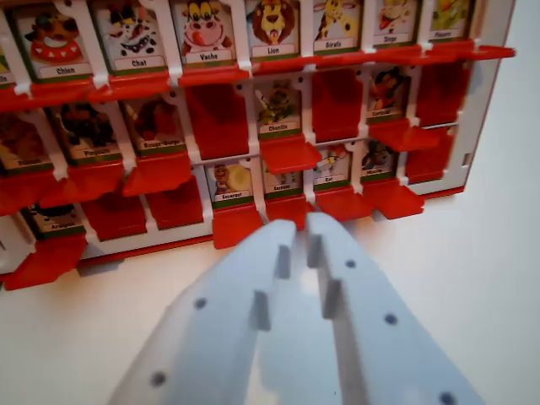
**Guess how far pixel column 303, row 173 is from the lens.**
17.8 centimetres from the camera.

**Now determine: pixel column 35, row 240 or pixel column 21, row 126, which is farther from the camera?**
pixel column 35, row 240

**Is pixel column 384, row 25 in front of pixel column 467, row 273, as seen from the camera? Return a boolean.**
true

